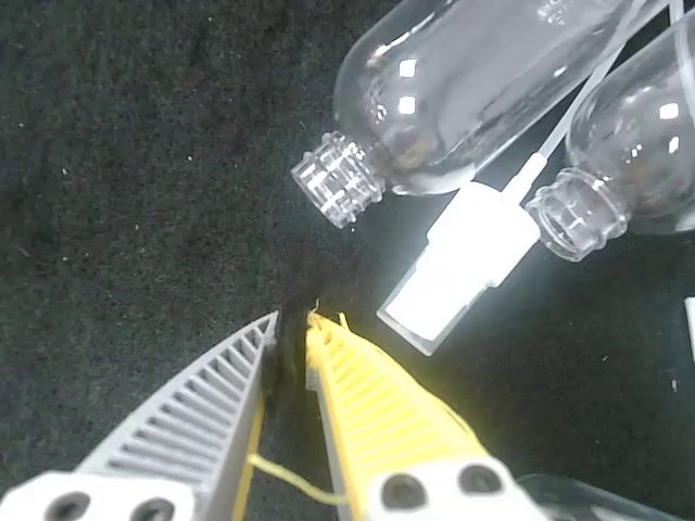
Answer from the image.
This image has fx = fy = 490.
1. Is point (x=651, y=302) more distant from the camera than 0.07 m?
yes
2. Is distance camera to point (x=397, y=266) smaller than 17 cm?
yes
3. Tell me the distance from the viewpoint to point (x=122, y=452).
8.4 cm
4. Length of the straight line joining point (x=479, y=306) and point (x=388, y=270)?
2.7 cm
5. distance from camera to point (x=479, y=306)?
13.6 cm
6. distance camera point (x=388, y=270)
13.7 cm
